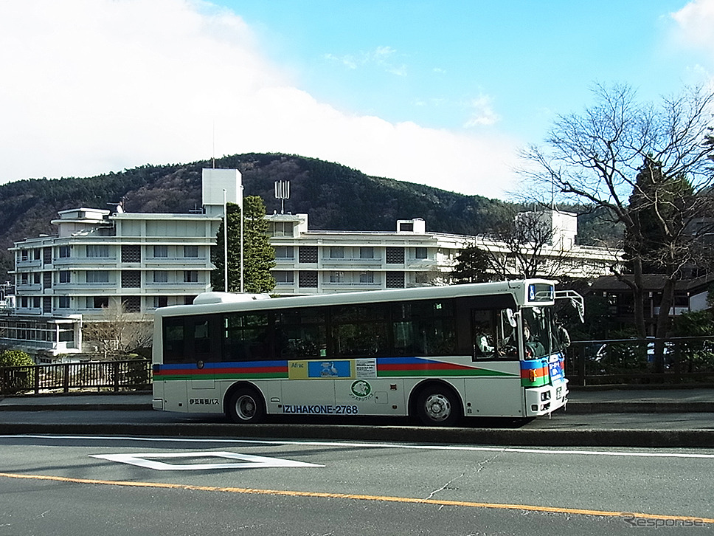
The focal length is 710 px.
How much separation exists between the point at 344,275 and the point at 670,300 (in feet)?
196

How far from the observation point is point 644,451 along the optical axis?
9.89 m

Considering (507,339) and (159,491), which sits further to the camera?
(507,339)

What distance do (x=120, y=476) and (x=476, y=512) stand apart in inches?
209

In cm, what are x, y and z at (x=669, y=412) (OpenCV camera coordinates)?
(606, 280, 1370)

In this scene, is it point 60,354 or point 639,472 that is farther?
point 60,354

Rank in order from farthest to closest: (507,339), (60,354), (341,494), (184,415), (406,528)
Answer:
(60,354) > (184,415) > (507,339) > (341,494) > (406,528)

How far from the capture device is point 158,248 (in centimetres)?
7788

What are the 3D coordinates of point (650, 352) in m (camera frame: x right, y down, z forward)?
(6.99, 2.01, 16.83)

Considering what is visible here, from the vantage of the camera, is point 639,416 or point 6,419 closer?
point 639,416

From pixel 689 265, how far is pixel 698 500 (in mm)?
18322

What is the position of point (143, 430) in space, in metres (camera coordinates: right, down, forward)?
(-4.32, 3.28, 14.29)

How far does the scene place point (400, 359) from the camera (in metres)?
13.5

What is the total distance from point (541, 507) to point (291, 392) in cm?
809

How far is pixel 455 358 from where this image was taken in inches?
512

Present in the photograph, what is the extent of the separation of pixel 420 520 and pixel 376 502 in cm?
88

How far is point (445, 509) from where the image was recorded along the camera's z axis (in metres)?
7.40

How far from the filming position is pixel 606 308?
38.8 m

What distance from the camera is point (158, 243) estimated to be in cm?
7750

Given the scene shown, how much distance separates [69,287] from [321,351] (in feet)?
224

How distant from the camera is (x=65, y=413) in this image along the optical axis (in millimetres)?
20453

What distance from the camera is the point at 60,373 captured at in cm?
2523

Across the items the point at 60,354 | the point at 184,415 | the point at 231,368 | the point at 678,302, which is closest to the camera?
the point at 231,368
